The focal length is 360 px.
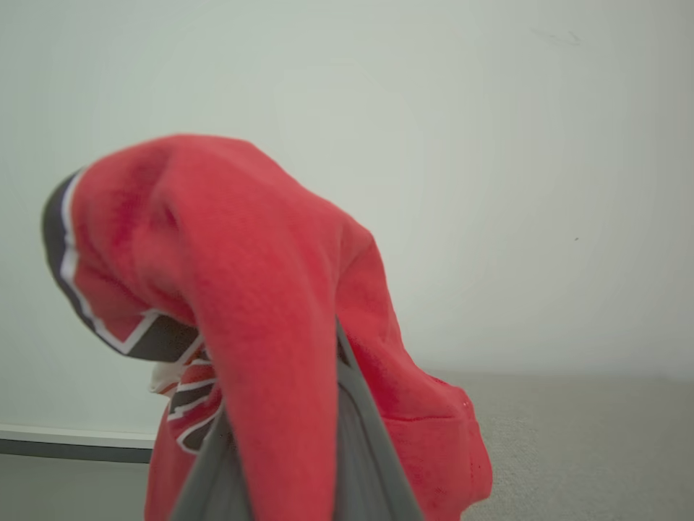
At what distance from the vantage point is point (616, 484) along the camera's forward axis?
0.330m

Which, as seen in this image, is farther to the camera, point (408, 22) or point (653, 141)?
point (653, 141)

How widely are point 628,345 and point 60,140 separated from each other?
3.471 ft

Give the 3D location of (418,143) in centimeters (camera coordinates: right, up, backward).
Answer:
(10.5, 17.5, -56.0)

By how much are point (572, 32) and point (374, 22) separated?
29.2 centimetres

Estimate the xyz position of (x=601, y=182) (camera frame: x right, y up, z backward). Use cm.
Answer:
(41.5, 12.7, -62.5)

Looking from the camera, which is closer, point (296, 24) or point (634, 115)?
point (296, 24)

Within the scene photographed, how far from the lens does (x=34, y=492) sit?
1.714ft

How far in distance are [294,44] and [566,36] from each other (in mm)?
394

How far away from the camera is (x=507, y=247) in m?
0.629

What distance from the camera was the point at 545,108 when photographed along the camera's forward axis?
1.893ft

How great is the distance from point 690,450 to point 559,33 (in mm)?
564

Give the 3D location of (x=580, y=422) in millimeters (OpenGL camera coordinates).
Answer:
(273, -190, -422)

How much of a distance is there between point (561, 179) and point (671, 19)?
0.906ft

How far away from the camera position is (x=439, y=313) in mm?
644

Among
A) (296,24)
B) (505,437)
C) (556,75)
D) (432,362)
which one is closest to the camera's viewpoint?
(505,437)

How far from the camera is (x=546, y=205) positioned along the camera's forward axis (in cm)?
62.0

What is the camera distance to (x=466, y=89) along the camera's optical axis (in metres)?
0.551

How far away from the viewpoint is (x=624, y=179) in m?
0.631

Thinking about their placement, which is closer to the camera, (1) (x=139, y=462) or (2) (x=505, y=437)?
(2) (x=505, y=437)

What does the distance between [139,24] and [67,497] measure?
2.556ft

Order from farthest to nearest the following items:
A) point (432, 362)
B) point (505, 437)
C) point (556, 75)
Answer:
1. point (432, 362)
2. point (556, 75)
3. point (505, 437)

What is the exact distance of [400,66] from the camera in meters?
0.527
